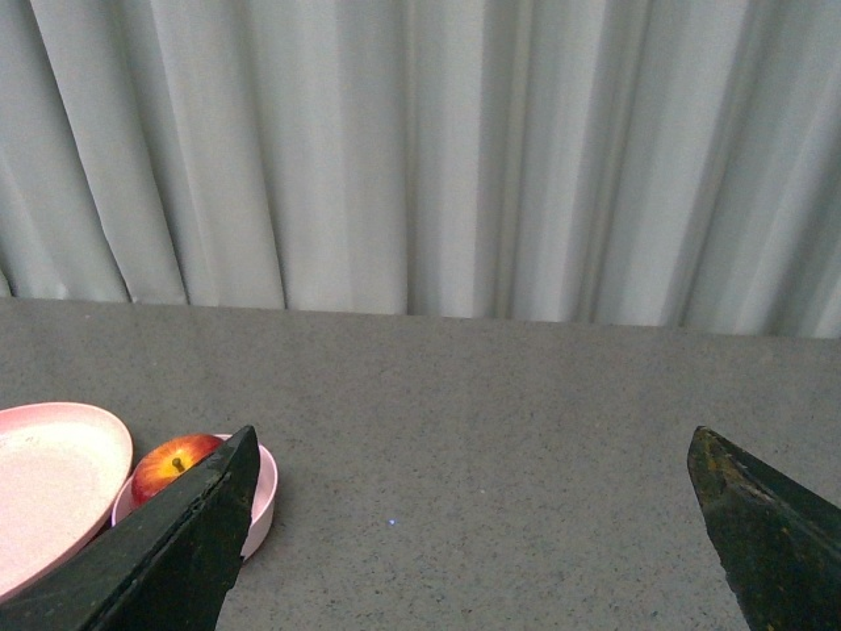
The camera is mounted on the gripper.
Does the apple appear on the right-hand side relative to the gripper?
no

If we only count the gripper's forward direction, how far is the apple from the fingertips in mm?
208 millimeters

